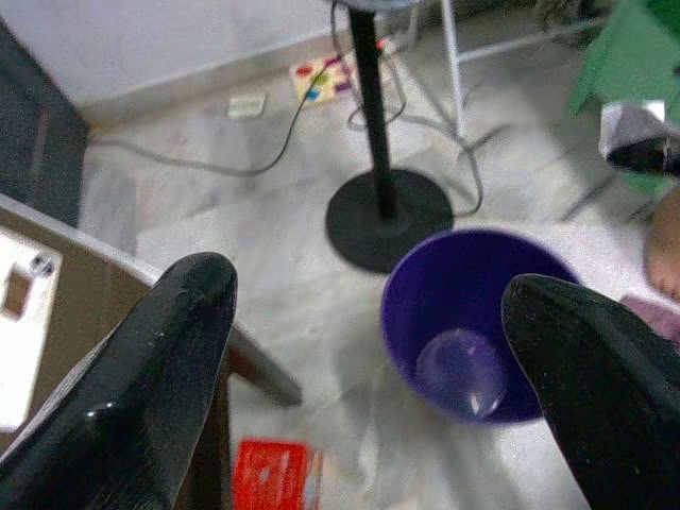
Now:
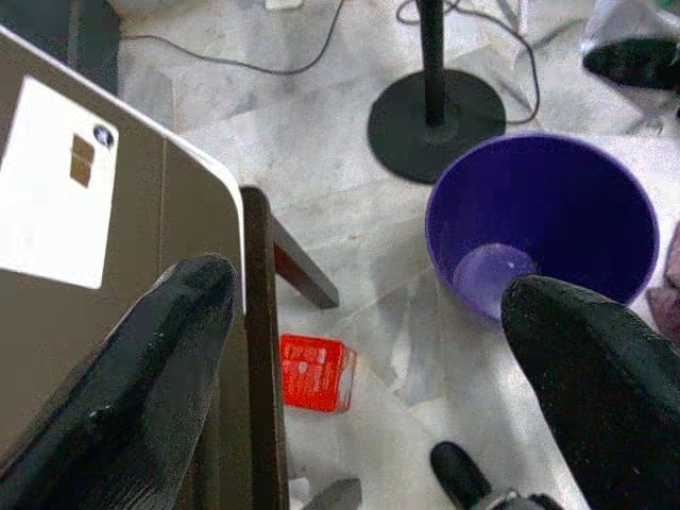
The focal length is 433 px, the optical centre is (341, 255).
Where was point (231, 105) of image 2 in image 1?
[194, 204]
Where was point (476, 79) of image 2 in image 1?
[422, 176]
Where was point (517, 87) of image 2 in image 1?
[461, 183]
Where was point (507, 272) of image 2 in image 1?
[467, 359]
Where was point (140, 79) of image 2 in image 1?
[104, 181]
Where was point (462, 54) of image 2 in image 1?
[409, 155]
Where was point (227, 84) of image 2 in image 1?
[191, 185]
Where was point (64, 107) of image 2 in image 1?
[11, 240]
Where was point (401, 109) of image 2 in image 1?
[356, 205]
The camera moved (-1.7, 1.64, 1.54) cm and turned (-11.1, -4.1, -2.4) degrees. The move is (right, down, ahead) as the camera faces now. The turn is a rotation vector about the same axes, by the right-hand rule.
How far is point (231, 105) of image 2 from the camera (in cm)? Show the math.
In image 1: (194, 204)
Lens distortion: small
With the camera's turn undone = (194, 204) rotated by (11.1, 4.1, 2.4) degrees = (226, 112)
Shift in y = 112 − 105 = 7 px, too small to triangulate
Depth ≈ 104.4 cm
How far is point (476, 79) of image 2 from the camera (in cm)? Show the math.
In image 1: (422, 176)
Lens distortion: small
With the camera's turn undone = (422, 176) rotated by (11.1, 4.1, 2.4) degrees = (466, 87)
Shift in x = 466 − 476 = -10 px
Pixels from centre = 466 − 341 = 125 px
Depth = (focal length × move right − pixels from centre × move ahead) / shift = (433 × (-1.7) − 125 × 1.54) / (-10) = (-736.1 − 192.5) / (-10) = -928.6 / (-10) = 92.9 cm
